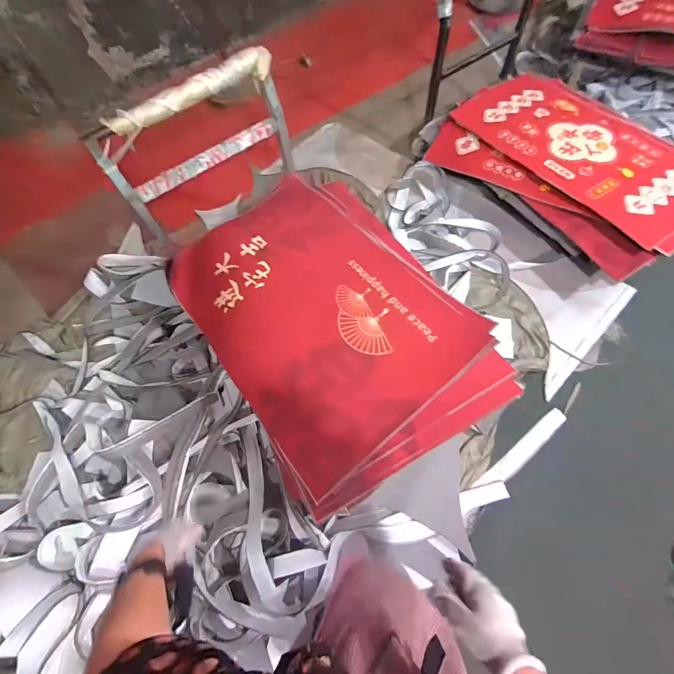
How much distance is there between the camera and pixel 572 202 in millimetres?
1591

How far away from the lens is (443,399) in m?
1.09

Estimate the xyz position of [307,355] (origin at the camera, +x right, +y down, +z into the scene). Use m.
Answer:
(-0.107, 0.069, 1.215)

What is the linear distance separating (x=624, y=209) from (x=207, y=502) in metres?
2.11

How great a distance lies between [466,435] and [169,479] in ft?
3.70

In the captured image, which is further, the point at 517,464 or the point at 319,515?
the point at 517,464

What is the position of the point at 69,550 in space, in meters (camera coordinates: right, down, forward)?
(-0.989, 0.790, 1.230)

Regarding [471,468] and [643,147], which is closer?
[471,468]

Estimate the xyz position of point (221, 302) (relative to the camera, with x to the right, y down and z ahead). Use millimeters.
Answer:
(-464, -139, 1337)

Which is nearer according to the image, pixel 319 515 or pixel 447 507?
pixel 319 515

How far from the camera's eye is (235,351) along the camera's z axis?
4.145 ft

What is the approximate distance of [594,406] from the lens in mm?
1385

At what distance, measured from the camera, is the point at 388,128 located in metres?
2.42

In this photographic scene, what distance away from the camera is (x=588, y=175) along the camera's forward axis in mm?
1548

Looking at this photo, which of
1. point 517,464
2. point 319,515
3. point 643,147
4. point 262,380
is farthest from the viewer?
point 643,147

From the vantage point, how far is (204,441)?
1253 mm

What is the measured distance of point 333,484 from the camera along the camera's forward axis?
1047mm

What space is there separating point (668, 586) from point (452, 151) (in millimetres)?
2102

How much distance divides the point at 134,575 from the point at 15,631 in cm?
119.5

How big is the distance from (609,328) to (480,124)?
1.24 metres

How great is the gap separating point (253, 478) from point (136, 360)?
77.5cm

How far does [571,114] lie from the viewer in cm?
172.7

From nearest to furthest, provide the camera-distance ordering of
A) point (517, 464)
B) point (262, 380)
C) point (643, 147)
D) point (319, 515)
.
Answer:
point (319, 515) → point (262, 380) → point (517, 464) → point (643, 147)
